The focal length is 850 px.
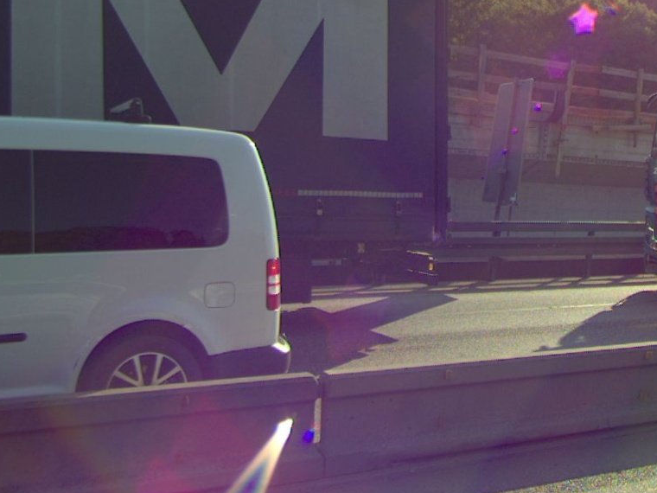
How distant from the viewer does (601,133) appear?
1999cm

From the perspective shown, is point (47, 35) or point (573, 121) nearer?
point (47, 35)

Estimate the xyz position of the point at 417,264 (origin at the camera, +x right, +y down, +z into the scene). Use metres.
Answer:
(0.99, 0.20, 9.43)

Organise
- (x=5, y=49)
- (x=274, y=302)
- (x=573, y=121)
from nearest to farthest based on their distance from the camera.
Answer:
(x=274, y=302), (x=5, y=49), (x=573, y=121)

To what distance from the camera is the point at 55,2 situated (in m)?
7.53

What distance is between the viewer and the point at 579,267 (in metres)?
14.7

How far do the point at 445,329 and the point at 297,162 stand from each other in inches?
140

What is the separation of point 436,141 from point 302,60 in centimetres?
169

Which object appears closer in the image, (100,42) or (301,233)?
(301,233)

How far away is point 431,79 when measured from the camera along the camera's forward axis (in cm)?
887

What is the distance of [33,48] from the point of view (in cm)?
750

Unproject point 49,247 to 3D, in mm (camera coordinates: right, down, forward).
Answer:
(-1449, -3, 4822)

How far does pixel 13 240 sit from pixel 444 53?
5440mm

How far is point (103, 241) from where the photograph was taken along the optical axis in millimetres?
4900

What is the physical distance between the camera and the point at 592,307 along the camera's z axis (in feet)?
32.9

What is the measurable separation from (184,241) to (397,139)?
4.10 meters

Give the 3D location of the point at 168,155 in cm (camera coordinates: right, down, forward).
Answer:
(-92, -52, 520)

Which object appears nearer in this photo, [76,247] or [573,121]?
[76,247]

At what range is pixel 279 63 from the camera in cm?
826

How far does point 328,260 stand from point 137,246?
1.16 meters

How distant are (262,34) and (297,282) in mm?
3574

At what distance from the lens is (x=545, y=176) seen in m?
20.7

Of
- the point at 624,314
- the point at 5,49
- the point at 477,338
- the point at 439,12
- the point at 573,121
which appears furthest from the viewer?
the point at 573,121
